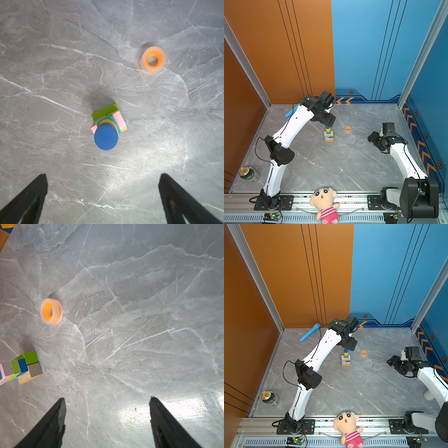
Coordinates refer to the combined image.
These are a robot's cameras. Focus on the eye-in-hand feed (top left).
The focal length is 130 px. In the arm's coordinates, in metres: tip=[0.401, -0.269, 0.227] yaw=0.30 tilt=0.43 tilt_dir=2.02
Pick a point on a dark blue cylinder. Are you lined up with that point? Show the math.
Dark blue cylinder: pixel (106, 137)
Going straight down, the gripper lands at: (105, 151)
Offset right in the image ≈ 0.001 m
Offset up in the image ≈ 0.016 m
Image right, in the arm's axes = (cos(yaw), sin(yaw)) = (cos(0.30), sin(0.30)) = (0.955, 0.296)
Image up, in the arm's axes = (-sin(yaw), cos(yaw)) = (-0.296, 0.955)
Move = offset right × image right + offset up × image up = 0.001 × (0.955, 0.296) + 0.016 × (-0.296, 0.955) = (-0.004, 0.016) m
Goal = tip + move = (0.401, -0.269) + (-0.004, 0.016) = (0.397, -0.253) m
Distance to move = √((-0.004)² + 0.016²) = 0.016 m
Lined up (within 0.02 m)? 0.016 < 0.02, so yes
